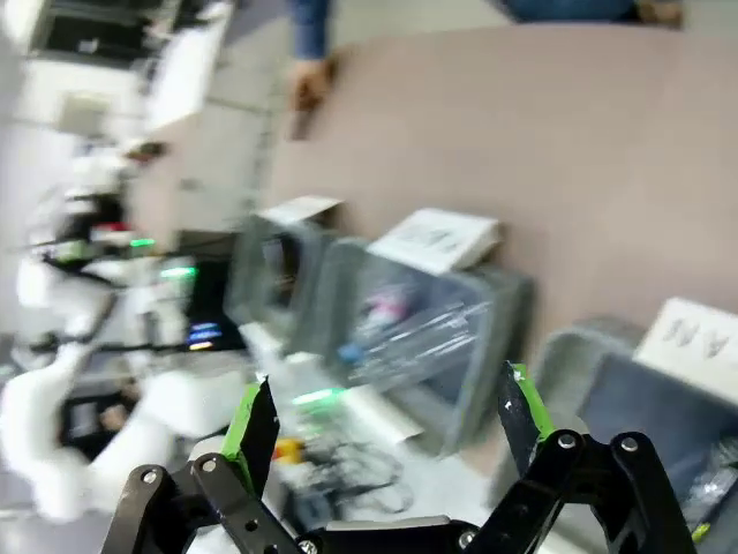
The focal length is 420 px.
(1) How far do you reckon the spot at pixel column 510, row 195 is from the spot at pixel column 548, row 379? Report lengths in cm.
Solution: 22.3 cm
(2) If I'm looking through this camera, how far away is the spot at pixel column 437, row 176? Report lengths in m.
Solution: 0.555 m
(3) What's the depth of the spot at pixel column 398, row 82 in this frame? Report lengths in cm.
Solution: 61.4 cm
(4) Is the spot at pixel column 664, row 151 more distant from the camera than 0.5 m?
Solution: no
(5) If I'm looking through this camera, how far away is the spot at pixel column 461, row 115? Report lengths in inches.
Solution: 20.5 in
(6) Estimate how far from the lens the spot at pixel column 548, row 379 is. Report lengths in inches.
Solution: 14.3 in
